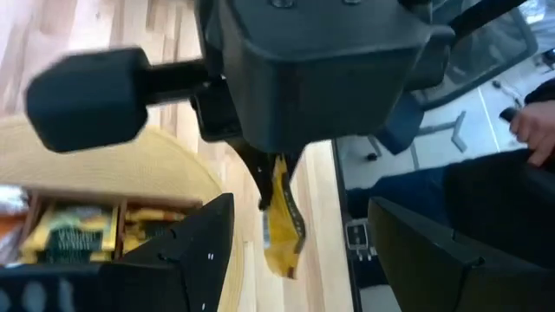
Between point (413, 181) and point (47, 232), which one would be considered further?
point (413, 181)

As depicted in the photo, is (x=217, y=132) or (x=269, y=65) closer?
(x=269, y=65)

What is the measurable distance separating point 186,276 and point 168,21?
1.631ft

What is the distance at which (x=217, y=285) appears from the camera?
8.6 centimetres

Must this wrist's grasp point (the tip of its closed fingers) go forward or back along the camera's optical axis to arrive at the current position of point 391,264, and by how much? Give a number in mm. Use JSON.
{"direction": "back", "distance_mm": 22}

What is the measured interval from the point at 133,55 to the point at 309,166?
1.411ft

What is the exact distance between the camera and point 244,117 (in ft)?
0.269

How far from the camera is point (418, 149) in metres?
1.962

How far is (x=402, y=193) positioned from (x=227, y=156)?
26.59 inches

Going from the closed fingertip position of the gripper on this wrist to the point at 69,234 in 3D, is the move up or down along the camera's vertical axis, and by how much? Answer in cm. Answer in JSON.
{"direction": "down", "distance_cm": 5.4}

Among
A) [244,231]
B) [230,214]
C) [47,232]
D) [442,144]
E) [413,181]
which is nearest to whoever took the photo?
[230,214]

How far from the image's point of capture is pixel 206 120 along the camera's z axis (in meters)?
0.123

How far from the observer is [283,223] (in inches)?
6.08

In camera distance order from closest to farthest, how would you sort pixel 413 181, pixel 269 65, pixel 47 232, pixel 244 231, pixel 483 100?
pixel 269 65 → pixel 47 232 → pixel 244 231 → pixel 413 181 → pixel 483 100

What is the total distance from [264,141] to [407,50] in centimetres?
4.4

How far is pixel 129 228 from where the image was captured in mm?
303

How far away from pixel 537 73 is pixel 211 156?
14.884 ft

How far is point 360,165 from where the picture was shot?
182.3 centimetres

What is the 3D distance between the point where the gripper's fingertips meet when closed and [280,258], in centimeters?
5.4

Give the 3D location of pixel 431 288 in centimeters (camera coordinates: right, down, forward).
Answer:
(3.8, 3.3, 7.0)

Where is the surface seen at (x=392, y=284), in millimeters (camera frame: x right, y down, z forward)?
(36, 40, 88)

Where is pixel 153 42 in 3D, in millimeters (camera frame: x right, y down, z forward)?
(-196, -180, 435)

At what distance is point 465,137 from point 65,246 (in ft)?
4.953

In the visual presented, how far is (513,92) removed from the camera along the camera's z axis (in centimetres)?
337.3

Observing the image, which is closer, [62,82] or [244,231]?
[62,82]

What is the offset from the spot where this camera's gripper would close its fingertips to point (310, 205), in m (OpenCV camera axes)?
(0.045, 0.065, 0.392)

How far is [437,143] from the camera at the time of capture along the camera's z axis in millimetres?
1857
